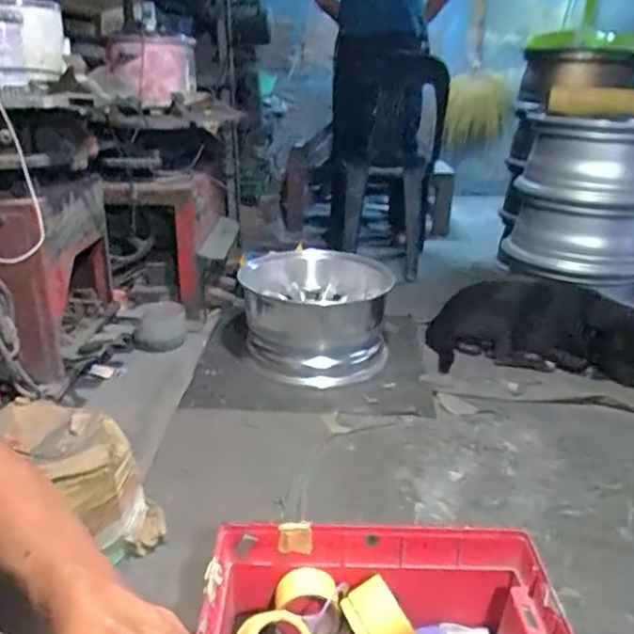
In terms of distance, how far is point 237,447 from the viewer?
1.332 metres

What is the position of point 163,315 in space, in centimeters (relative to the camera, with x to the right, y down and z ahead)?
(-46.6, -0.4, 186.1)

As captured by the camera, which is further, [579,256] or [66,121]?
[579,256]

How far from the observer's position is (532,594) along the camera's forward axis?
0.786 meters

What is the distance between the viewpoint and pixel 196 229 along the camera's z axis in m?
1.938

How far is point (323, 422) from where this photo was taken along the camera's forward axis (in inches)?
55.93

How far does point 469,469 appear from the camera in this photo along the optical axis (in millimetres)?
1236

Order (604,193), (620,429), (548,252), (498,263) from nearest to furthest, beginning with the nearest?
(620,429) < (604,193) < (548,252) < (498,263)

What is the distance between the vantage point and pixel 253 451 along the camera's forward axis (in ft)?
4.316

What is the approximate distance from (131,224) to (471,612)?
4.935 feet

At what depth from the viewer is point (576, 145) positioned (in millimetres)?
1759

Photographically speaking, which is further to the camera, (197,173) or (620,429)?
(197,173)

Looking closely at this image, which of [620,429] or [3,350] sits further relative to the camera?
[620,429]

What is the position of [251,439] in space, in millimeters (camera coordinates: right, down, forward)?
(-145, 272, 1357)

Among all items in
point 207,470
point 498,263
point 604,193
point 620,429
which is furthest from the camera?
point 498,263

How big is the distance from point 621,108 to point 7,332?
1.532 meters

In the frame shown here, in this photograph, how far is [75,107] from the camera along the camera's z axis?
1.180 m

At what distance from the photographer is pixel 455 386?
1575 millimetres

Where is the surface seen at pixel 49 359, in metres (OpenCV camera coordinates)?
(-0.590, 0.094, 1.353)

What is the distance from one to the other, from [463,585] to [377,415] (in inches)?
23.98

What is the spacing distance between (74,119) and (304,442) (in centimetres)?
83.2

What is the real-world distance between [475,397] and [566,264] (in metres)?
0.611

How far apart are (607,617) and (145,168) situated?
62.25 inches
